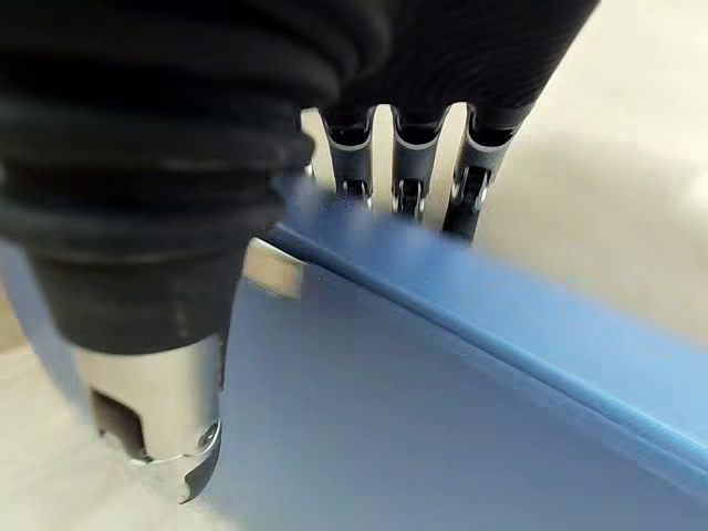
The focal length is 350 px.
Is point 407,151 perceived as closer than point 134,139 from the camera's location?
No

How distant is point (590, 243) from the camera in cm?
14.8

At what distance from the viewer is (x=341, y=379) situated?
0.403 feet

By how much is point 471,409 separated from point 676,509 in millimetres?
56

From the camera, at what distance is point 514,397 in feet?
0.317

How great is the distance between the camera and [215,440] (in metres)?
0.112

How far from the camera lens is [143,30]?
45mm

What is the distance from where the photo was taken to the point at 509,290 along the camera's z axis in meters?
0.102

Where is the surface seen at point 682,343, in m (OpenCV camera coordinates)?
(0.095, 0.017, 0.095)

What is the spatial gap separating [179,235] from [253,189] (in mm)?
16

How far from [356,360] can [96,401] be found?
0.072m

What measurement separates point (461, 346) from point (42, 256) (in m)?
0.096

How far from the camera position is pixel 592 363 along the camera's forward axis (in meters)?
0.090

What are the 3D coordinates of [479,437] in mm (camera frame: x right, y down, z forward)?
(46, 50, 111)

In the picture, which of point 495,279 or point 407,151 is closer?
point 495,279

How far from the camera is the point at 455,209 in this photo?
0.162 meters

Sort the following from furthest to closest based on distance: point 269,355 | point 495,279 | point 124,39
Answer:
point 269,355 → point 495,279 → point 124,39
